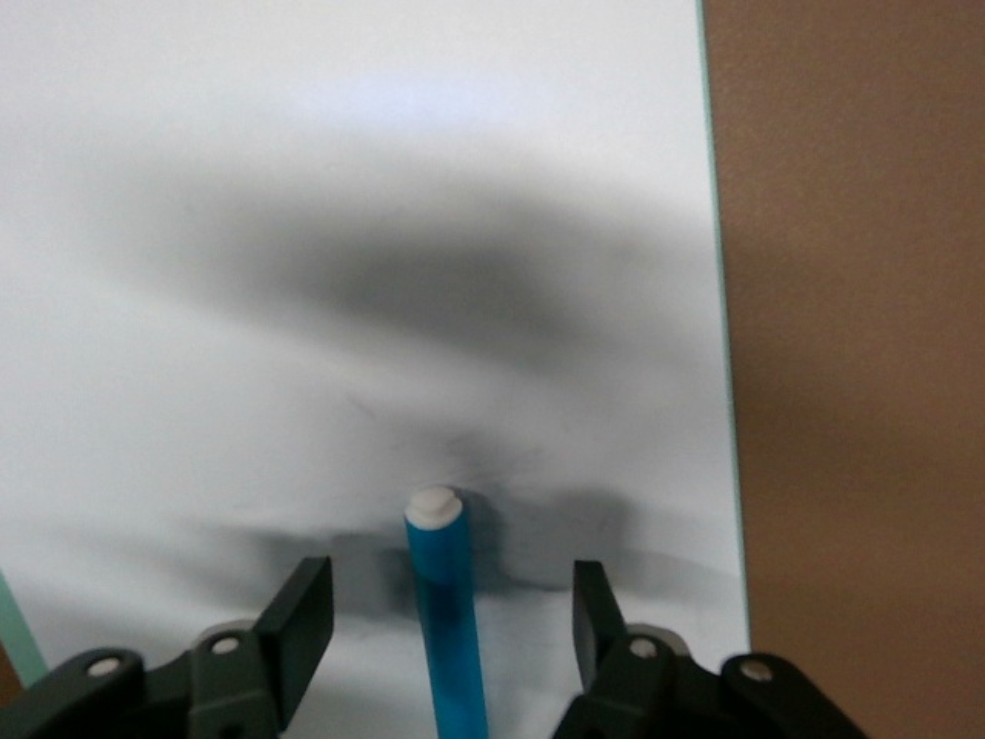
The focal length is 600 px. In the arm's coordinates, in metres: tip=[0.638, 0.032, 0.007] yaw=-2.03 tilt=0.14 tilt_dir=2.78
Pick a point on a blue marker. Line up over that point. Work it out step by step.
Blue marker: at (447, 616)
Spot straight below the gripper: (457, 589)
Error right in the image ~ -0.003 m
Error up in the image ~ -0.006 m
Image right, in the arm's axes = (cos(yaw), sin(yaw)) = (cos(-2.03), sin(-2.03)) = (-0.443, -0.896)
Image up, in the arm's axes = (-sin(yaw), cos(yaw)) = (0.896, -0.443)
Move = error right * image right + error up * image up = -0.003 * (-0.443, -0.896) + (-0.006) * (0.896, -0.443) = (-0.004, 0.005) m
Target = tip + move = (0.638, 0.032) + (-0.004, 0.005) = (0.634, 0.037) m
Length of the move = sqrt((-0.004)**2 + 0.005**2) = 0.006 m
Lined up already (within 0.02 m)? 0.006 < 0.02, so yes
